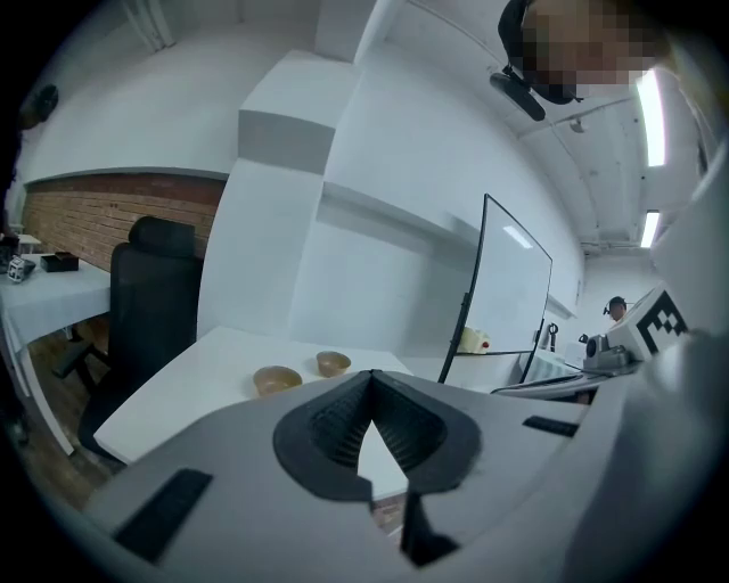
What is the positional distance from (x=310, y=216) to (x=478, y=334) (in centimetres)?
91.6

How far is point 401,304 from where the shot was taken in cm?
101.5

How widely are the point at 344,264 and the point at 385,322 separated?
0.413 m

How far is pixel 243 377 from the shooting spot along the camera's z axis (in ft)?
1.197

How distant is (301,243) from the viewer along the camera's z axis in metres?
0.650

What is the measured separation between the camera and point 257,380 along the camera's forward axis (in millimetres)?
327

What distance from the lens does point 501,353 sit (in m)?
0.925

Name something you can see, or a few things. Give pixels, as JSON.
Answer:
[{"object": "black office chair", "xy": [161, 296]}]

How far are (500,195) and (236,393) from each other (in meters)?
1.805

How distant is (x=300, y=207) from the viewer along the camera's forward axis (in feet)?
2.079

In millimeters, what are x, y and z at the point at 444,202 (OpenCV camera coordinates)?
(450, -487, 870)

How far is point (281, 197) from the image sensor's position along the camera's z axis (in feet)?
1.991

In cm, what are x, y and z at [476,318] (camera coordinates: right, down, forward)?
(57.8, 16.0, 80.0)

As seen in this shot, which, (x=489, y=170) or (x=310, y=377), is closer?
(x=310, y=377)

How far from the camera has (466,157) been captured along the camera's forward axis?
907mm

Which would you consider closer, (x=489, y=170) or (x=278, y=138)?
(x=278, y=138)

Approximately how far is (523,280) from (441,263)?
24.35 inches

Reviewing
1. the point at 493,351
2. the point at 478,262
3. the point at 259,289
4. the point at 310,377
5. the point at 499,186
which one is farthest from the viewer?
the point at 499,186
